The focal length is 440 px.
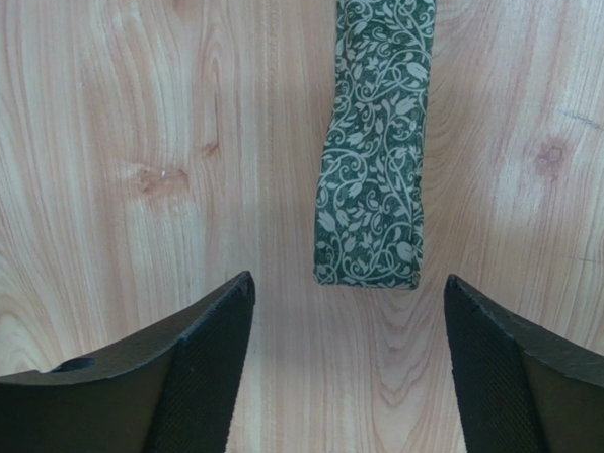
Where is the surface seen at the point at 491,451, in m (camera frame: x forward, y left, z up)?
(0.095, -0.044, -0.052)

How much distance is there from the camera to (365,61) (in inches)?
5.87

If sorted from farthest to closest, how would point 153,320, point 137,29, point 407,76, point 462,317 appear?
point 153,320 → point 137,29 → point 407,76 → point 462,317

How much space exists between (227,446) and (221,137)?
0.533 ft

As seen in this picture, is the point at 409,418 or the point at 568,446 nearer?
the point at 568,446

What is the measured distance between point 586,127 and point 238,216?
148 mm

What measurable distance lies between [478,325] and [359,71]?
0.305 ft

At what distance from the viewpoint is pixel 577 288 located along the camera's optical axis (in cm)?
17.1

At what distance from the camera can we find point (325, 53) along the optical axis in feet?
0.57

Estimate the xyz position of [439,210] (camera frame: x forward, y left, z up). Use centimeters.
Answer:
(17.8, -5.8, 0.7)

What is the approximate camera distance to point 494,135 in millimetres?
165

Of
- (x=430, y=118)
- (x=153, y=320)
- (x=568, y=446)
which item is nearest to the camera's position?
(x=568, y=446)

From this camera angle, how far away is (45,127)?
0.22 meters

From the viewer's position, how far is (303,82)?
18.0cm

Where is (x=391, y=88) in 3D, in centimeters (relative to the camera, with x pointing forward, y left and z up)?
(14.3, -3.0, 4.6)

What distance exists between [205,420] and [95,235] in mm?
151

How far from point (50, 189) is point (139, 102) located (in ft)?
0.22

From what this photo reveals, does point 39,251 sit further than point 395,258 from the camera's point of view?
Yes

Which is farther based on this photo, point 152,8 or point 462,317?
point 152,8

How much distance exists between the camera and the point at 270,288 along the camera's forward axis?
8.18 inches

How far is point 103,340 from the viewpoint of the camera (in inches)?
9.45

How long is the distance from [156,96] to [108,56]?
2.7 cm

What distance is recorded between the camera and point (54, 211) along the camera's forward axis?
0.746ft
